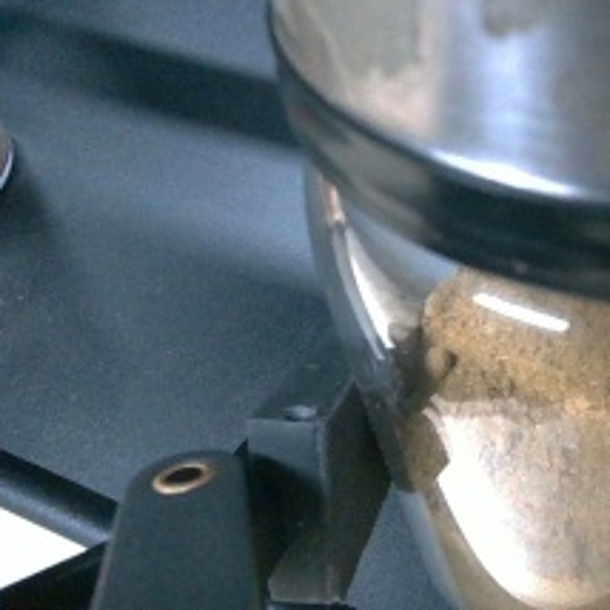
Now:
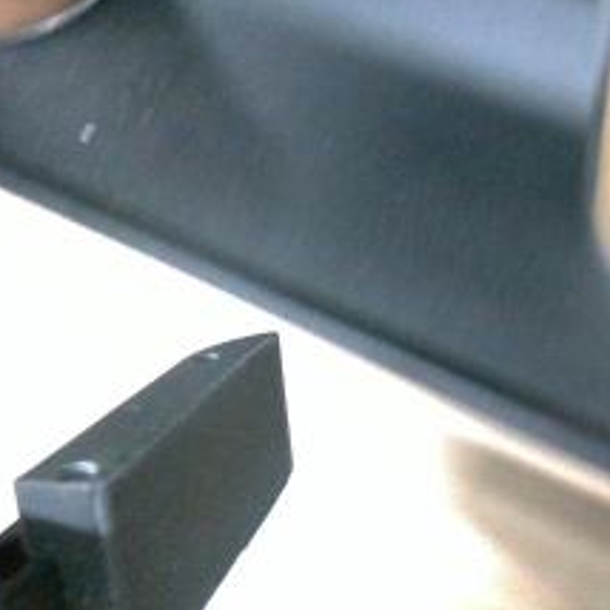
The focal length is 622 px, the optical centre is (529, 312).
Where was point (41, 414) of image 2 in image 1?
out of view
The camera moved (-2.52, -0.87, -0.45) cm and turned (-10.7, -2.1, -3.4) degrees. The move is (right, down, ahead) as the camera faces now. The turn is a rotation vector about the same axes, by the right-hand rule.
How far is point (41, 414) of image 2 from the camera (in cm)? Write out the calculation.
Same point in image 1: out of view, so can't triangulate
Depth ~ 18.7 cm
